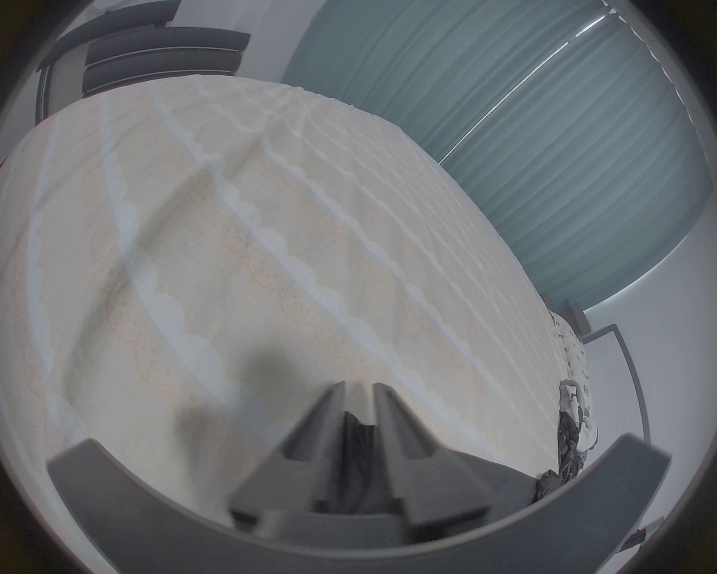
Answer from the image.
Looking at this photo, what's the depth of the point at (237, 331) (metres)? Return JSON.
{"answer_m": 0.088}
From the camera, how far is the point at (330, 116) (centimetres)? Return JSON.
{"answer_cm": 34.6}
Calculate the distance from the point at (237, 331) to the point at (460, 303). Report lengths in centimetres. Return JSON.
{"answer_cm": 23.7}
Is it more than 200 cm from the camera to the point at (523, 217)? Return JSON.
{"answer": false}
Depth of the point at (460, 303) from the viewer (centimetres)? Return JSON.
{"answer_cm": 22.8}
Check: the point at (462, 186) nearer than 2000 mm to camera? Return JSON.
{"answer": true}
